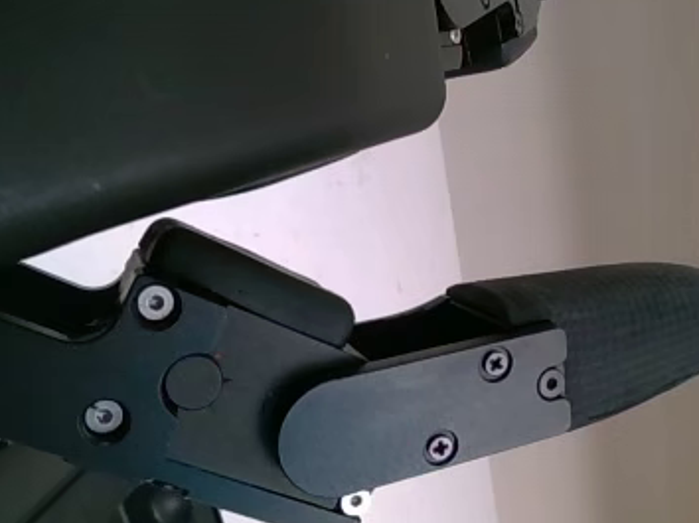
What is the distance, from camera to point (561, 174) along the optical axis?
545 millimetres

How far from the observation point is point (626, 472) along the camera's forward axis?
605mm

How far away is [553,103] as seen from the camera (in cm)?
53.1

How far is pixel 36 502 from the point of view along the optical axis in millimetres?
207

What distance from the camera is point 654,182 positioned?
1.702 feet

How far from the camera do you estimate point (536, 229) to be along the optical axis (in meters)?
0.568

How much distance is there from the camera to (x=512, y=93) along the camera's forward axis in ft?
1.776

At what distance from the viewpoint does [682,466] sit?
58.0 centimetres
